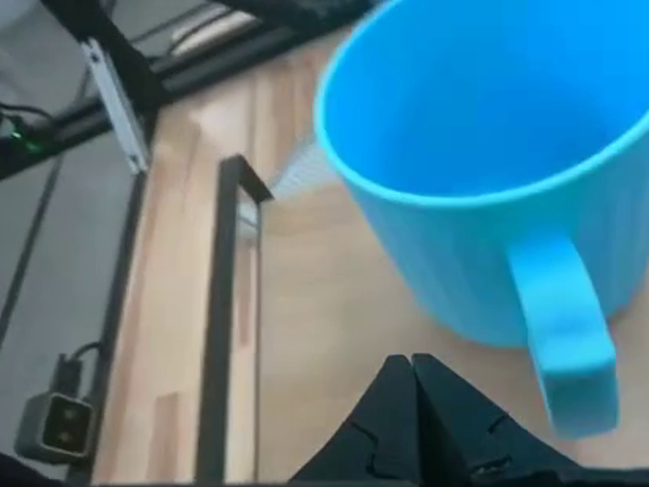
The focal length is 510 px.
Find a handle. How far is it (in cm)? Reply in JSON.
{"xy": [574, 355], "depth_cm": 9.1}
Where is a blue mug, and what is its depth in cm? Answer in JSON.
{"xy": [496, 112], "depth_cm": 17.3}
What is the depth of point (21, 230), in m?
2.20
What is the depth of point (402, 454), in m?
0.07
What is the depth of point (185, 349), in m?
0.43
